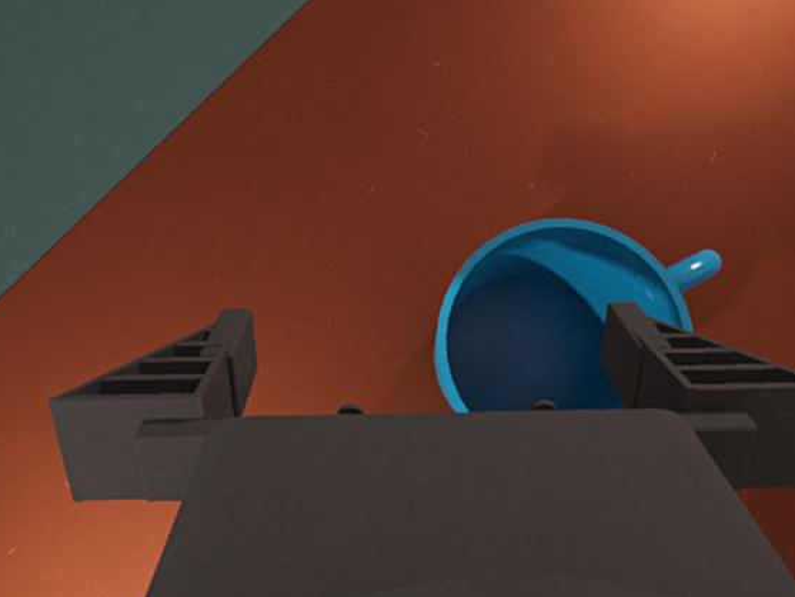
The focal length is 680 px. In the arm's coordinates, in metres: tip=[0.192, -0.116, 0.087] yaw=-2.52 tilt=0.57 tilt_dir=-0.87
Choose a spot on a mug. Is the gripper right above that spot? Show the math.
Mug: pixel (550, 314)
Spot straight below the gripper: (429, 359)
Offset right in the image ≈ 0.062 m
Offset up in the image ≈ 0.021 m
Image right, in the arm's axes = (cos(yaw), sin(yaw)) = (cos(-2.52), sin(-2.52)) = (-0.813, -0.582)
Image up, in the arm's axes = (-sin(yaw), cos(yaw)) = (0.582, -0.813)
Move = offset right × image right + offset up × image up = 0.062 × (-0.813, -0.582) + 0.021 × (0.582, -0.813) = (-0.038, -0.053) m
New position = tip + move = (0.192, -0.116) + (-0.038, -0.053) = (0.154, -0.169) m
Distance to move = √((-0.038)² + (-0.053)²) = 0.065 m
Lined up (within 0.02 m)? 0.065 ≥ 0.02, so no
